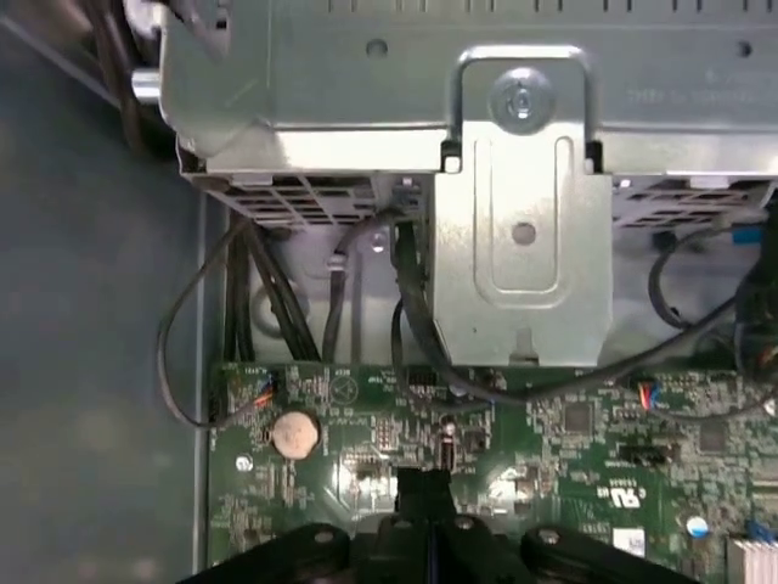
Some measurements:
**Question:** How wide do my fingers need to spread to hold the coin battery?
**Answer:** 2.0 cm

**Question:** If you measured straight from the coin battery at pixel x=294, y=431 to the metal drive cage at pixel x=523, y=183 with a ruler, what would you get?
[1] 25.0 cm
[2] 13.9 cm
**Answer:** [2]

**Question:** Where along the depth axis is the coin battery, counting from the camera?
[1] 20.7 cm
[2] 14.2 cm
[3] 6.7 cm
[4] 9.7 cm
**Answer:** [1]

